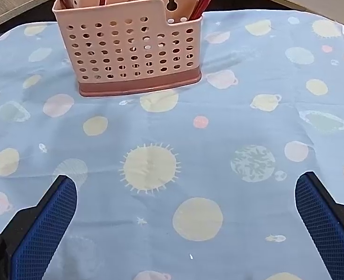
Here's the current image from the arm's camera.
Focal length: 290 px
> Looking at this photo, would you say the pink perforated utensil holder seen at 134,45 is nearer to the camera than the surface at 281,30?
A. Yes
B. No
A.
> the depth at the blue planet-print cloth seen at 185,151?
A. 353 millimeters
B. 2281 millimeters
C. 658 millimeters
D. 1225 millimeters
A.
> nearer the camera? the surface at 144,117 or the surface at 322,200
A. the surface at 322,200
B. the surface at 144,117
A.
> What distance separates the surface at 19,101 from the camera?
A. 193 millimeters
B. 418 millimeters
B.
> Of the two, the surface at 250,266 and the surface at 112,206, which one is farther back?
A. the surface at 112,206
B. the surface at 250,266
A.
